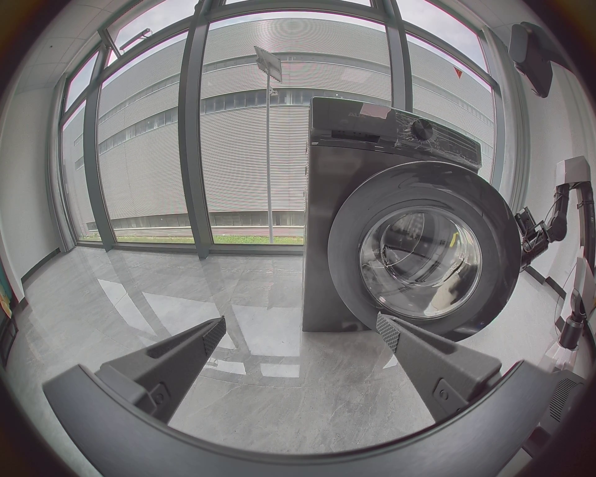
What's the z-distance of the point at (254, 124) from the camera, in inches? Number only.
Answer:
37.2
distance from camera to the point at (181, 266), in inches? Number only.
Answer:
42.6
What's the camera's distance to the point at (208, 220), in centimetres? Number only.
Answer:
122.6
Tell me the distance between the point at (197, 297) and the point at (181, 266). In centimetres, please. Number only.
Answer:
42.8
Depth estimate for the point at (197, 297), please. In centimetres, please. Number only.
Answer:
82.3
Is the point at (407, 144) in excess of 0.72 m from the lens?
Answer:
No
